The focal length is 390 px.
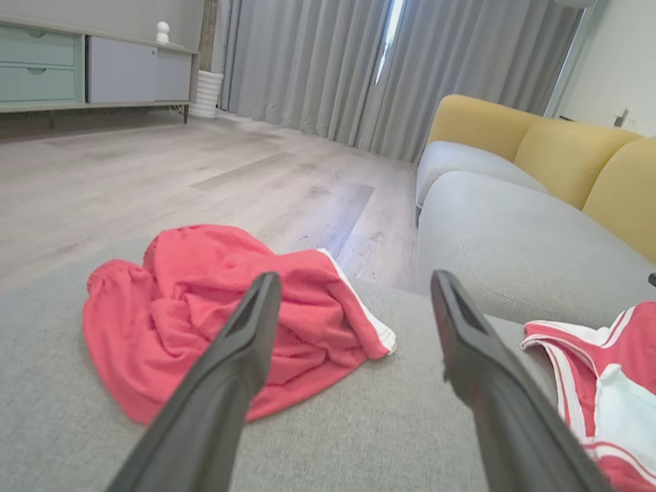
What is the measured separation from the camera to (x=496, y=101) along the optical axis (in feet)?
10.686

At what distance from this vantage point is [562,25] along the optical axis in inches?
116.91

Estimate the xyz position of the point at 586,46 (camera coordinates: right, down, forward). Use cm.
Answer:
(190.2, -147.3, 268.4)

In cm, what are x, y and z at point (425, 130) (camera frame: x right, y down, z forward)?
(88.7, -105.3, 346.0)

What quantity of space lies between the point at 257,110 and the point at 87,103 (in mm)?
1946

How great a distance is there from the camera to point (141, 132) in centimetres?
231.7

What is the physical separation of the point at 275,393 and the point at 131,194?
56.81 inches

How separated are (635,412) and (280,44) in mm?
3829

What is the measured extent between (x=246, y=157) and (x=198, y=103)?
103.9 cm

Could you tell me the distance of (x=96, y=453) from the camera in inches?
7.89

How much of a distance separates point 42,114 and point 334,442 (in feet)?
8.617

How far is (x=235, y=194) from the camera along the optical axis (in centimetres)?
172.1

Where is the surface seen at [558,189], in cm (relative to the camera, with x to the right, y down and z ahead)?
(105.5, -26.1, 168.7)

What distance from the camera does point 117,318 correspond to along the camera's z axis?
0.279 m

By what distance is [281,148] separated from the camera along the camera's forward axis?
2769 mm

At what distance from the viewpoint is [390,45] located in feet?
10.874

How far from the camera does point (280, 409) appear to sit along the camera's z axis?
0.239 meters

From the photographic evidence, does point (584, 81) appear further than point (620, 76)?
Yes

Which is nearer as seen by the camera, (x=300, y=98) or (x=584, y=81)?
(x=584, y=81)

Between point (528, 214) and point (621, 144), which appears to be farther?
point (621, 144)

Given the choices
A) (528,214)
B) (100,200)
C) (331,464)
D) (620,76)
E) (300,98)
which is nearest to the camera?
(331,464)

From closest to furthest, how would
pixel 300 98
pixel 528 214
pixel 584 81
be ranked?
pixel 528 214, pixel 584 81, pixel 300 98

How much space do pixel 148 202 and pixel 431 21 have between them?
2.886 meters
